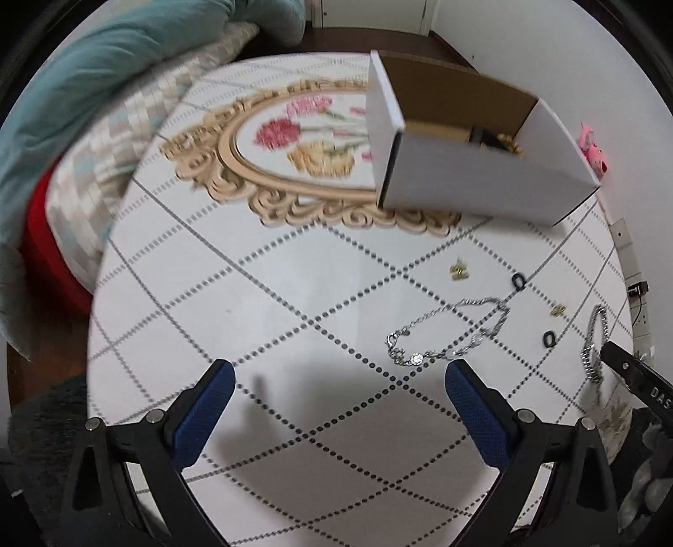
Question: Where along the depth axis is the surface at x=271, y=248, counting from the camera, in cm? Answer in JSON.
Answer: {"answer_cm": 16.5}

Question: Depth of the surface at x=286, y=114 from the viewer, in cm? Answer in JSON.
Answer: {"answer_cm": 20.9}

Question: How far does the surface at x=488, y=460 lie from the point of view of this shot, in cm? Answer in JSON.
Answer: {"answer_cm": 6.3}

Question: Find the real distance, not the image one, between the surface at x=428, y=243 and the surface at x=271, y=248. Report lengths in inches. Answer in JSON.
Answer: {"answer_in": 4.2}

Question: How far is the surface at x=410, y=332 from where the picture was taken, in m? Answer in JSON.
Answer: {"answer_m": 0.150}

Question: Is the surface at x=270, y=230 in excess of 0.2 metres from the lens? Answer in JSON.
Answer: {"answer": false}

